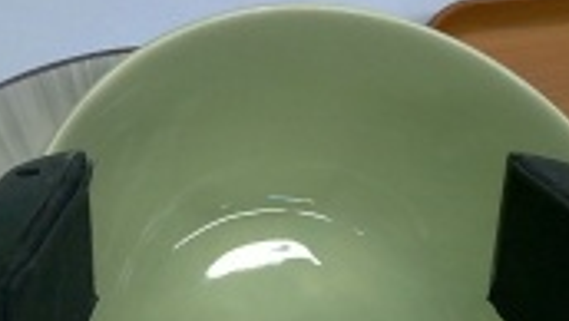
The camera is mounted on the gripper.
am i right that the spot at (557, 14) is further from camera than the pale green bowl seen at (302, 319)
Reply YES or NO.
YES
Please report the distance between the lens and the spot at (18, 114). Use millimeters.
175 mm
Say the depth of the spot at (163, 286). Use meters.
0.174 m
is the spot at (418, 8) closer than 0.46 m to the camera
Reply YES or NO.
YES
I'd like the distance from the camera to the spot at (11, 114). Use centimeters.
17.4 cm
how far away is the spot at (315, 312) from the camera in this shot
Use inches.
7.3 in
